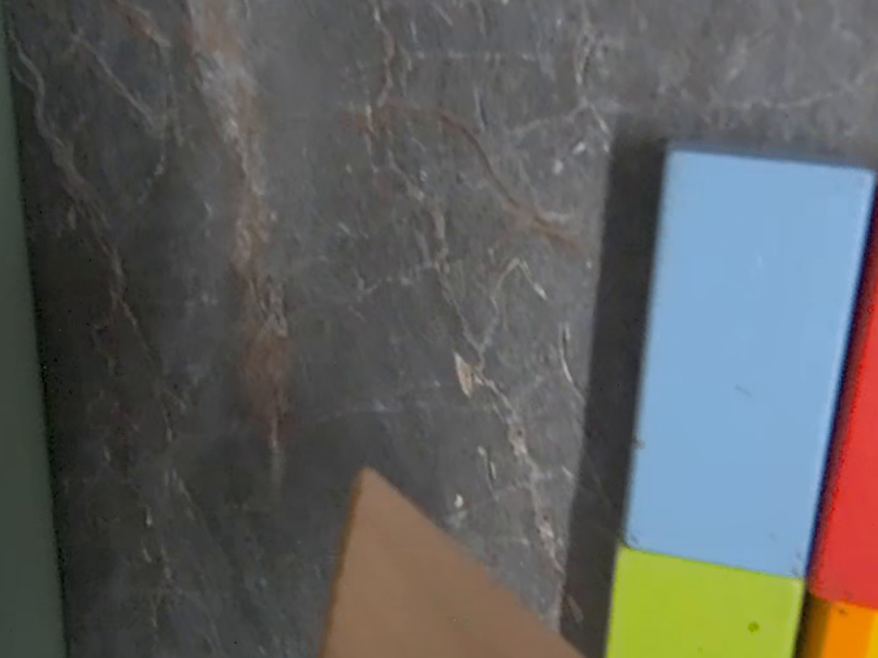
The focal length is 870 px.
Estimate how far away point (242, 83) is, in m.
0.153
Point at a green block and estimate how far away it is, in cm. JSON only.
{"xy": [703, 626], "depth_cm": 14.4}
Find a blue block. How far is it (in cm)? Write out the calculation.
Pixel: (764, 224)
Edges: (724, 565), (772, 159)
Span in pixels = √((772 − 724)² + (565 − 159)²) = 409 px
Actual span ≈ 6.0 cm
Distance from the camera = focal length × actual span ÷ span in pixels = 870 × 6.0 ÷ 409 = 12.8 cm
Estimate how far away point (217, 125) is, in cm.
15.6
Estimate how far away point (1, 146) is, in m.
0.153
